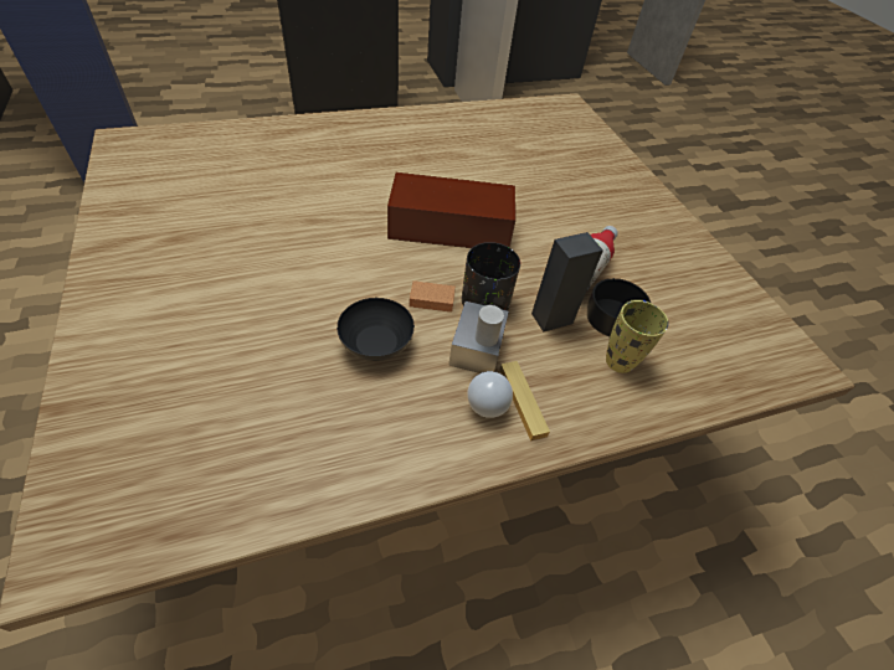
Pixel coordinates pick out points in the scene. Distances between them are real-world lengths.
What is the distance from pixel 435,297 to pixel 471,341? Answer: around 136mm
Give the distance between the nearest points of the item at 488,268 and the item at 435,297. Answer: around 13mm
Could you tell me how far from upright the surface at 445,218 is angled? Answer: around 2°
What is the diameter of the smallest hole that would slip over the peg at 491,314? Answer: around 36mm
